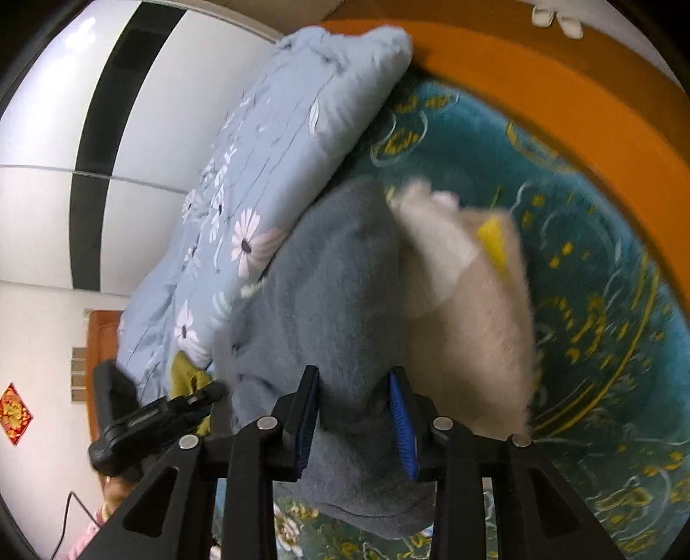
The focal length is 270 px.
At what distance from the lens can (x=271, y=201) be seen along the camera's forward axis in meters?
0.392

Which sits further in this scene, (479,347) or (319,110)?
(319,110)

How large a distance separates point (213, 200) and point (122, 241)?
4.146ft

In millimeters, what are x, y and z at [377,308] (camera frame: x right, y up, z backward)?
(14, -4, -114)

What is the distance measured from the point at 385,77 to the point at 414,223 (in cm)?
27.4

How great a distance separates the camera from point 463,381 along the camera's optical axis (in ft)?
0.439

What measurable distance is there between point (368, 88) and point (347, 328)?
0.339 meters

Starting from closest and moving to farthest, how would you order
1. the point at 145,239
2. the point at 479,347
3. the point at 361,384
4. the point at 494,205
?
the point at 361,384 → the point at 479,347 → the point at 494,205 → the point at 145,239

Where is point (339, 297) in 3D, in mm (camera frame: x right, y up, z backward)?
(-3, 1, -116)

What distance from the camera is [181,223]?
1.078 metres

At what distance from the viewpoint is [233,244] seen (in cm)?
48.6

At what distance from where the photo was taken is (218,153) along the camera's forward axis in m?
0.792

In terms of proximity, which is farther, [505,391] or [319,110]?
[319,110]

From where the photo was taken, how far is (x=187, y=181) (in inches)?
48.39

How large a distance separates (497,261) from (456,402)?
9.0 centimetres

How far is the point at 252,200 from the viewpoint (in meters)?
0.446

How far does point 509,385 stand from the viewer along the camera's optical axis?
4.92 inches
